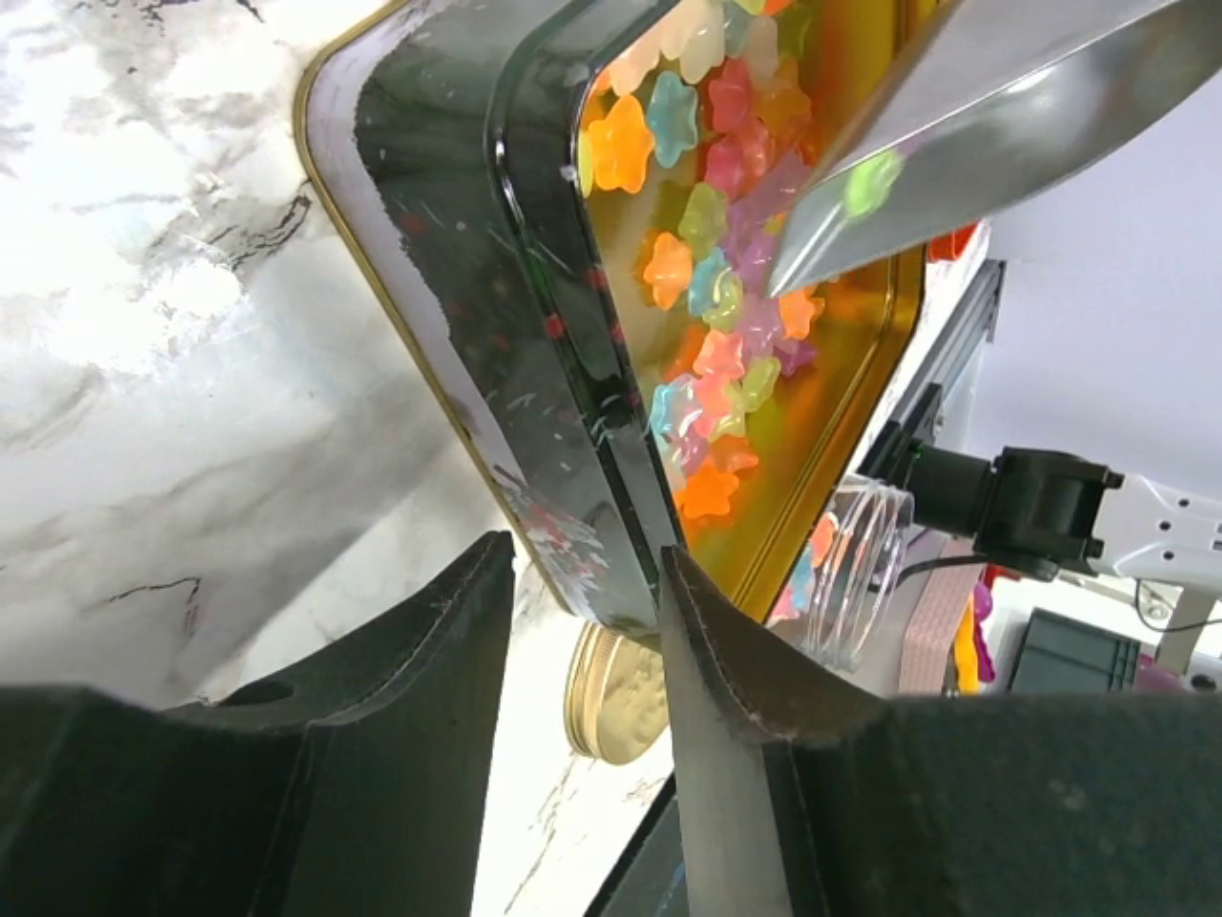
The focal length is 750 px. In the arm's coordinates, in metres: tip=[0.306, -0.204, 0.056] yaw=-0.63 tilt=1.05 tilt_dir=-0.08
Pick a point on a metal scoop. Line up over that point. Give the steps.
Metal scoop: at (1054, 104)
Where the gripper would land: (436, 509)
Offset right in the picture ≈ 0.169 m
Offset up in the picture ≈ 0.089 m
Picture right, in the arm's axes = (cos(yaw), sin(yaw)) = (cos(-0.63), sin(-0.63)) = (0.808, -0.589)
Picture up, in the arm's axes = (-sin(yaw), cos(yaw)) = (0.589, 0.808)
Move = offset right × picture right + offset up × picture up = 0.169 × (0.808, -0.589) + 0.089 × (0.589, 0.808) = (0.189, -0.028) m
New position = tip + move = (0.306, -0.204) + (0.189, -0.028) = (0.495, -0.232) m
Distance to move = √(0.189² + (-0.028)²) = 0.191 m
Lined up to begin with (within 0.02 m)? 0.191 ≥ 0.02, so no
